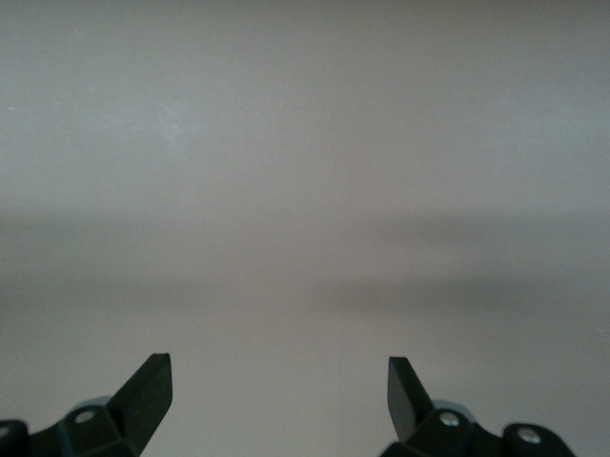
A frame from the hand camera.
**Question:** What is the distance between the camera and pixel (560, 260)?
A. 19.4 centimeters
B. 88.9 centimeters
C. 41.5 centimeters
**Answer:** C

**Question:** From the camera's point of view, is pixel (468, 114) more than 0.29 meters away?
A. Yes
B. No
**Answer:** A

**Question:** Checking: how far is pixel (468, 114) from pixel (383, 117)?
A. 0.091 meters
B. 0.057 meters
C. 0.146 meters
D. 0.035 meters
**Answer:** A

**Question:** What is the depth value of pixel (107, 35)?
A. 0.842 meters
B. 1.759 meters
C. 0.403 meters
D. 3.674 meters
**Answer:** C

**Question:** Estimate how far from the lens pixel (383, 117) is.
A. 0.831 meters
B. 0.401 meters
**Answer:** B

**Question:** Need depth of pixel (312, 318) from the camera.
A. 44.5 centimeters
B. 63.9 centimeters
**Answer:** A

